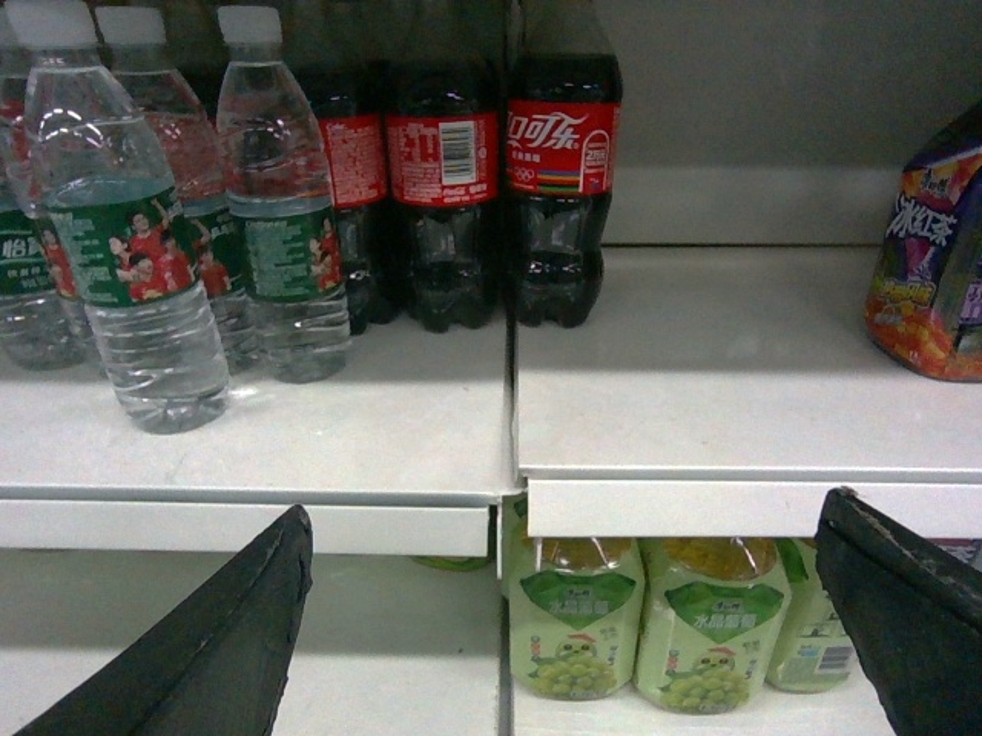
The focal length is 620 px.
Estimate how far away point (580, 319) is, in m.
0.47
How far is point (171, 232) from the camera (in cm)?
32.2
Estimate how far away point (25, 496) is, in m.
0.34
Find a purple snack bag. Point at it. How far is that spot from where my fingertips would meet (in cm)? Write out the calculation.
Where the fingertips would meet: pixel (554, 524), depth ≈ 10.1 cm
Purple snack bag: pixel (932, 261), depth ≈ 37.6 cm
Forward = object depth − fingertip depth = 37.6 − 10.1 = 27.5 cm
Right of the fingertips ≈ 25.9 cm
Down from the fingertips ≈ -10.0 cm
Distance = √(forward² + right² + down²) = √(27.5² + 25.9² + (-10.0)²) = 39.1 cm
